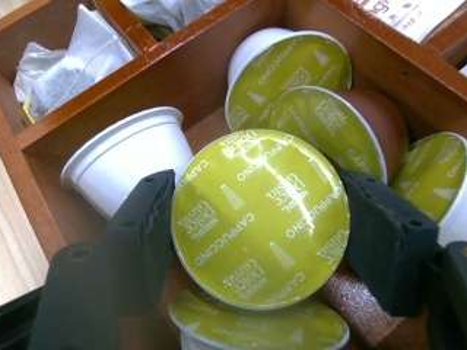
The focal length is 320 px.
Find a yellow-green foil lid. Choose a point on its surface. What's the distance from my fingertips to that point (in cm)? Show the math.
Where the fingertips would meet: pixel (253, 193), depth ≈ 11.2 cm
Yellow-green foil lid: pixel (260, 215), depth ≈ 8.2 cm
Ahead = object depth − fingertip depth = 8.2 − 11.2 = -3.0 cm
Right of the fingertips ≈ -0.1 cm
Down from the fingertips ≈ 0.4 cm
Straight-line distance = √(ahead² + right² + down²) = √((-3.0)² + (-0.1)² + 0.4²) = 3.0 cm
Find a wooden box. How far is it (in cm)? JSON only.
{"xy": [174, 76], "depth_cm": 12.8}
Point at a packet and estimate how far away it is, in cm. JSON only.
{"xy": [98, 53], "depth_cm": 13.4}
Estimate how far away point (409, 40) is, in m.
0.10
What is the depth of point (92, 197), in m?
0.11
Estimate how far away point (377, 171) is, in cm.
8.4
